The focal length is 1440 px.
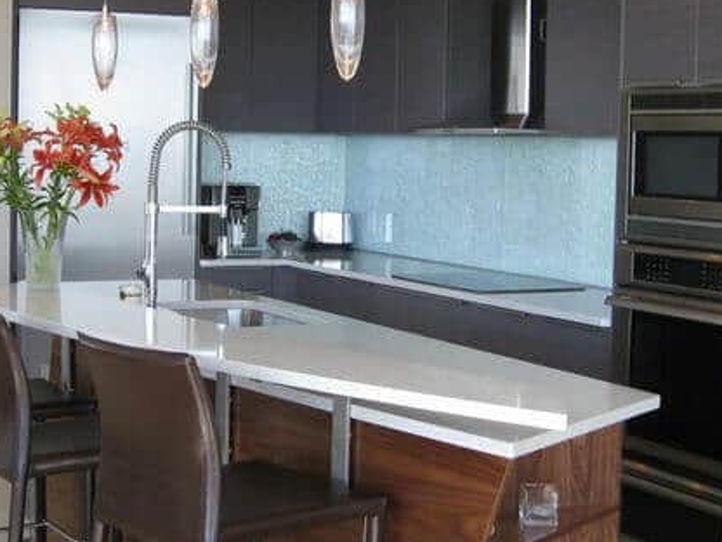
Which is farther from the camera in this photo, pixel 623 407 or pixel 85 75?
pixel 85 75

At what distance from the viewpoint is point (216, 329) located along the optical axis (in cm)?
403

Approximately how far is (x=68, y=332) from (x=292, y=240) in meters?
4.11

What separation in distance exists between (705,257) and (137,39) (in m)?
3.48

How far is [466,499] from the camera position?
3.16m

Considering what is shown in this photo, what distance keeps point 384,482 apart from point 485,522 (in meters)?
0.34

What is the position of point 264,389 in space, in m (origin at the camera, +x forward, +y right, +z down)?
(3.70, -0.25, 0.31)

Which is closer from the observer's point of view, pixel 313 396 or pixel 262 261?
pixel 313 396

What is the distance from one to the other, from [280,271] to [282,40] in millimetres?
1266

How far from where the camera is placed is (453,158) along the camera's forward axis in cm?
755

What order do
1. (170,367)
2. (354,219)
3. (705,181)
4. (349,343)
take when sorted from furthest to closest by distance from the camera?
(354,219) > (705,181) > (349,343) > (170,367)

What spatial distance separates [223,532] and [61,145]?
2.43 m

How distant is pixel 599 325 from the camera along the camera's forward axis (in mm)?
5434

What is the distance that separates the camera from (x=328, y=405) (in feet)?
11.5

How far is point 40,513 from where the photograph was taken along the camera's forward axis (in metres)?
4.71

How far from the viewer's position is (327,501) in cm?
324

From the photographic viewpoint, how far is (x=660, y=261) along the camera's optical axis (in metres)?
5.06

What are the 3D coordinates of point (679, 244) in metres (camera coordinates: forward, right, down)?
(4.99, 1.08, -0.09)

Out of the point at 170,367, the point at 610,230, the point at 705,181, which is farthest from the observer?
the point at 610,230

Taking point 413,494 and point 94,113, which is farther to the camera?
point 94,113

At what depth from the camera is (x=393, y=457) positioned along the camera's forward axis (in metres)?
3.36

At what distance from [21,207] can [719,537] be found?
2.67m

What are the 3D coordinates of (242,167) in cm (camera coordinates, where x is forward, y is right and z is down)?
(815, -67, -58)
